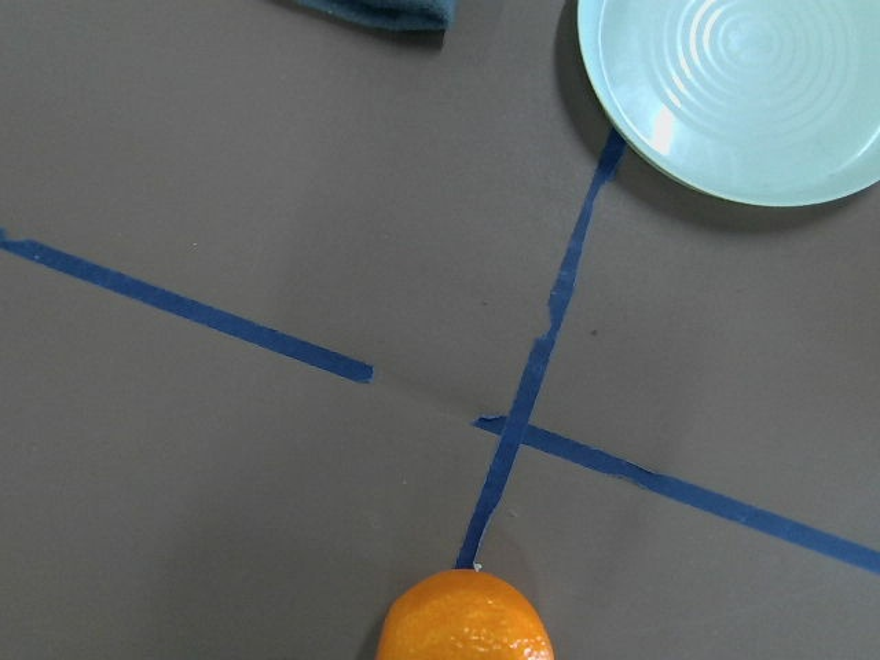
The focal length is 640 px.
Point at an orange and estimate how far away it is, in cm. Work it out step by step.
Position in the image: (459, 615)
Endpoints: (388, 614), (536, 614)
Size in the image = 536 - 388 = 148 px
Physical size ≈ 6.0 cm
Distance = focal length * physical size / size in the image = 640 * 6.0 / 148 = 25.9 cm
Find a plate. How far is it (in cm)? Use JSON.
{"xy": [744, 96], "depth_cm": 31.7}
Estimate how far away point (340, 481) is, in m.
0.299
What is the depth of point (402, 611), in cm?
25.6
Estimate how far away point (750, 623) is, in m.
0.293
